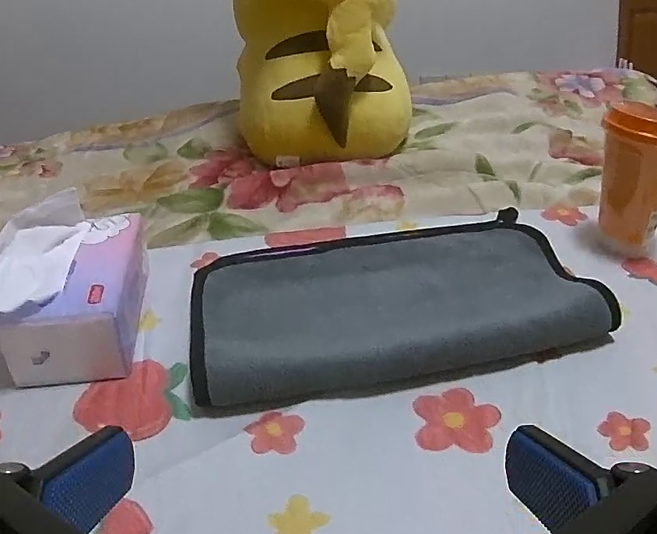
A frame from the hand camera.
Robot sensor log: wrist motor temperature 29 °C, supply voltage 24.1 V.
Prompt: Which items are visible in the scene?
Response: Folded grey cloth, tissue box, orange cup, yellow plush toy, floral fabrics, gripper fingers.

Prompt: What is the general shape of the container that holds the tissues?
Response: It is a rectangular box.

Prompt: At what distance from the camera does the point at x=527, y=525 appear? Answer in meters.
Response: About 0.265m.

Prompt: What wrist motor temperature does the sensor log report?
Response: The log reports a wrist motor temperature of 29 °C.

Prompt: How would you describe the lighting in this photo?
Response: The lighting is fairly soft and somewhat dim, without harsh glare.

